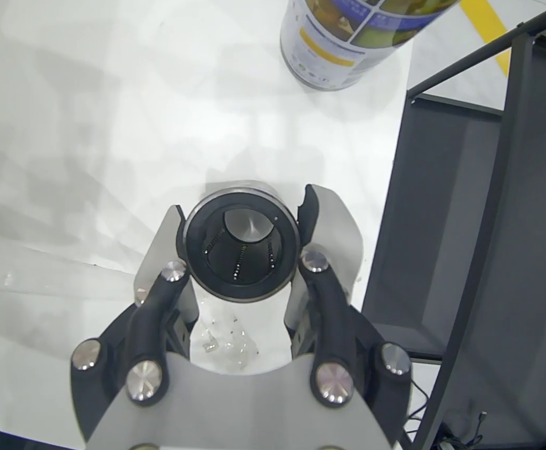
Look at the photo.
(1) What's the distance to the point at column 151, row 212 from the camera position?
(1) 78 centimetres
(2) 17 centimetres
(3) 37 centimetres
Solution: 2
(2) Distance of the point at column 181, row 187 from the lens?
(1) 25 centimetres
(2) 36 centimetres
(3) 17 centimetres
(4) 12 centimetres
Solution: 3
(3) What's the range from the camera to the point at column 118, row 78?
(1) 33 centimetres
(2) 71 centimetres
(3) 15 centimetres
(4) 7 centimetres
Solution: 3
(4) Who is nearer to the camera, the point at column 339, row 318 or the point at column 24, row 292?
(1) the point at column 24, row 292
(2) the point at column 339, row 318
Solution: 2
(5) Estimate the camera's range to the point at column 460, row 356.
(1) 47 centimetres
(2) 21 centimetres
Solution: 1
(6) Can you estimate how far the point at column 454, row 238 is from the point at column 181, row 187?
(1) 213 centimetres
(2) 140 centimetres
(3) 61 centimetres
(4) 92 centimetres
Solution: 4
